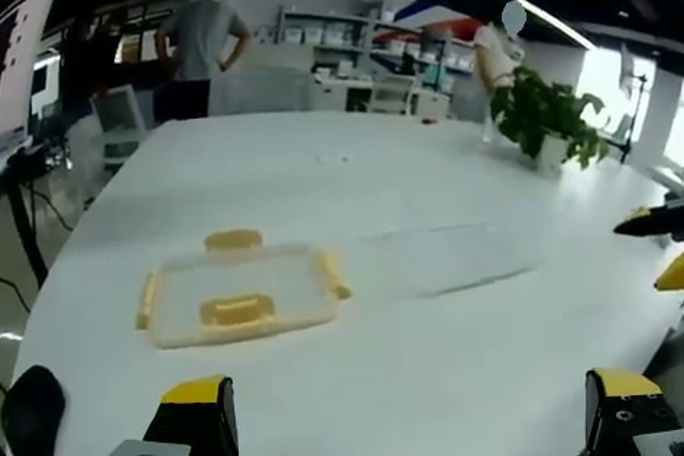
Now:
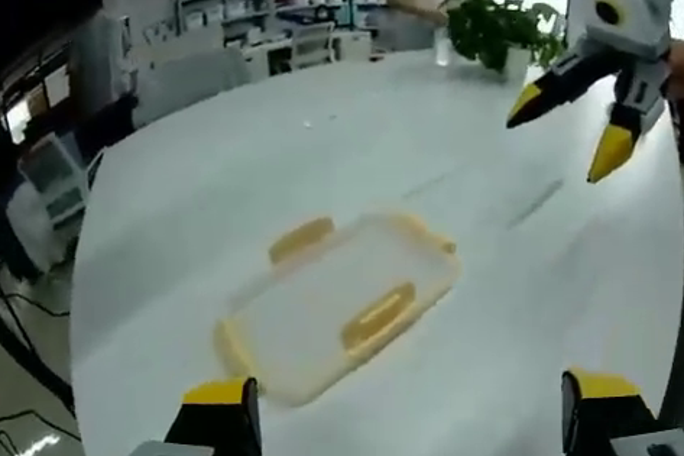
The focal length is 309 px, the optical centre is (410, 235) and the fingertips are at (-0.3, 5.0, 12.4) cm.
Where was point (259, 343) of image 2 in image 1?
[165, 298]
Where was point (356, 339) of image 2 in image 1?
[212, 320]
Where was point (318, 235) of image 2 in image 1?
[247, 243]
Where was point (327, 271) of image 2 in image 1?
[241, 273]
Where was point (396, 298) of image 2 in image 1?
[252, 303]
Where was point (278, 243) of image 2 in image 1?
[211, 236]
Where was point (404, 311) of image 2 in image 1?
[260, 319]
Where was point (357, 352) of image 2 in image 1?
[211, 331]
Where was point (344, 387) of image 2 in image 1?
[193, 351]
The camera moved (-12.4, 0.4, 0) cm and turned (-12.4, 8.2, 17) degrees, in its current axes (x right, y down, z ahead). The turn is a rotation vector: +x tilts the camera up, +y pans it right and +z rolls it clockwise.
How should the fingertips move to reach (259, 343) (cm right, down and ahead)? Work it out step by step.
In image 1: (165, 298)
Lens distortion: too large to triangulate
Depth ≈ 19.5 cm
Right of the camera ≈ -11.0 cm
Down from the camera ≈ 7.8 cm
Offset = (right, down, depth) − fingertips = (-11.0, 7.8, 19.5) − (-0.3, 5.0, 12.4) = (-10.7, 2.8, 7.1) cm
If I closed now, would that point be between the fingertips? no
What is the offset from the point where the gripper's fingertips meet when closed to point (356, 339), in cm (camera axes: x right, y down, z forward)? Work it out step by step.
In image 1: (212, 320)
Lens distortion: too large to triangulate
Depth ≈ 18.0 cm
Right of the camera ≈ -3.3 cm
Down from the camera ≈ 6.4 cm
Offset = (right, down, depth) − fingertips = (-3.3, 6.4, 18.0) − (-0.3, 5.0, 12.4) = (-3.0, 1.4, 5.6) cm
If I closed now, would that point be between the fingertips? no
